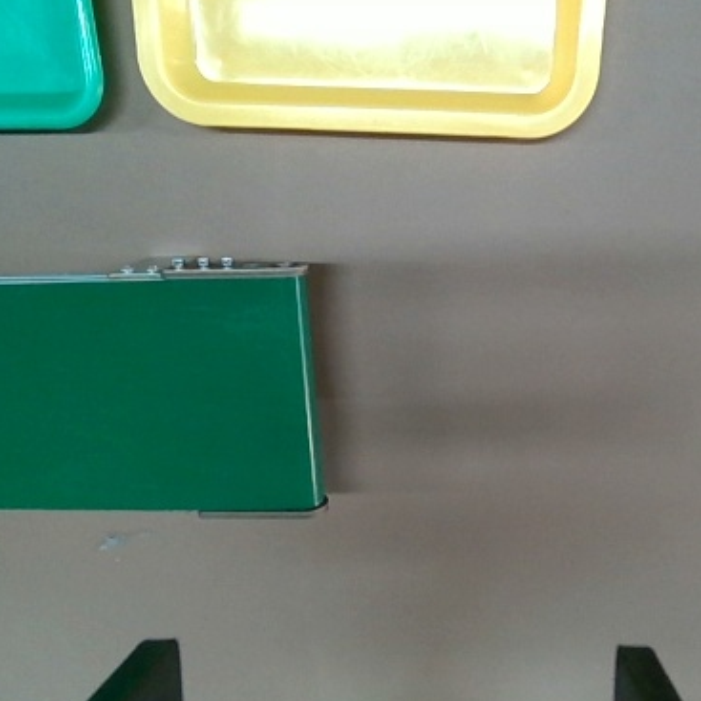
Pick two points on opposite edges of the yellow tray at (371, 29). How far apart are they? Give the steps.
Actual size: about 26.6 cm
Opposite edges: (136, 37), (602, 37)
Apparent size = 602 - 136 = 466 px
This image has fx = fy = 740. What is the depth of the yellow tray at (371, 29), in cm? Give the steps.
Distance = focal length * actual size / apparent size = 740 * 26.6 / 466 = 42.2 cm
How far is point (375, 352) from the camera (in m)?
0.508
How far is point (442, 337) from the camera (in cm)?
50.3
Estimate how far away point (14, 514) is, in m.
0.562
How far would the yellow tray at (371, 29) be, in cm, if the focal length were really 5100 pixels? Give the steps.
Distance = focal length * actual size / apparent size = 5100 * 26.6 / 466 = 291.1 cm
